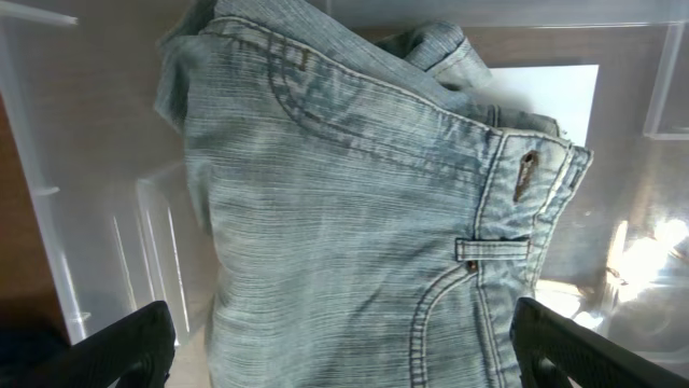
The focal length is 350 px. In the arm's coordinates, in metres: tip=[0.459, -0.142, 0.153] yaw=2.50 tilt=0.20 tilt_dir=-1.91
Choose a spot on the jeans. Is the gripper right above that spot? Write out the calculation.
Jeans: at (381, 189)
Going straight down, the gripper lands at: (355, 210)
Offset right in the image ≈ 0.014 m
Offset up in the image ≈ 0.012 m
Image right, in the arm's axes = (cos(yaw), sin(yaw)) = (cos(2.50), sin(2.50)) = (-0.801, 0.598)
Image up, in the arm's axes = (-sin(yaw), cos(yaw)) = (-0.598, -0.801)
Move = offset right · image right + offset up · image up = 0.014 · (-0.801, 0.598) + 0.012 · (-0.598, -0.801) = (-0.018, -0.001) m
Goal = tip + move = (0.459, -0.142) + (-0.018, -0.001) = (0.441, -0.143) m
Length of the move = √((-0.018)² + (-0.001)²) = 0.018 m
Lined up (within 0.02 m)? 0.018 < 0.02, so yes
